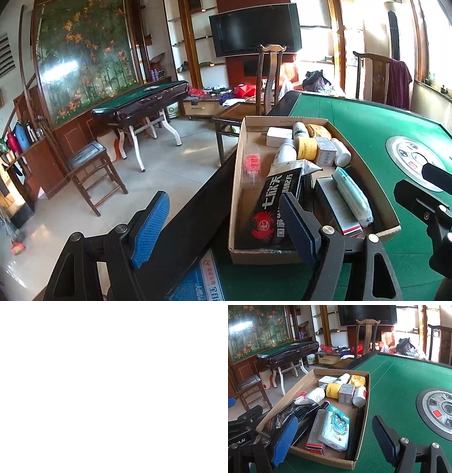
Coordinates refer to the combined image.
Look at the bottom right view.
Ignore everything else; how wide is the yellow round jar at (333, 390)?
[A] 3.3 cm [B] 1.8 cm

[A] 3.3 cm

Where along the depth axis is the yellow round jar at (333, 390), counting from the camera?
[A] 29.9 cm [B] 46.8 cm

[A] 29.9 cm

